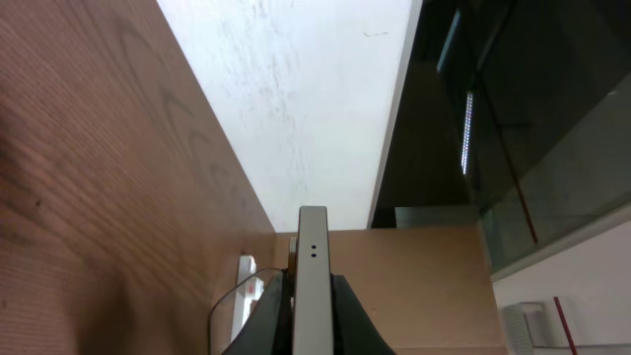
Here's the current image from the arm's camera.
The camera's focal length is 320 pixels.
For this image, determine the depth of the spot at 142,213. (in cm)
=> Approximately 39.6 cm.
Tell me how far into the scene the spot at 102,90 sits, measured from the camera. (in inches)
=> Approximately 13.0 in.
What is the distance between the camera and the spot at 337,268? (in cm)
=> Approximately 117.8 cm.
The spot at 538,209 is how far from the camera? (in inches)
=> Approximately 79.0 in.
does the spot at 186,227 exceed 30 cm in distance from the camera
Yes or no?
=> Yes.
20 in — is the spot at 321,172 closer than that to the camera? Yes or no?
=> No.
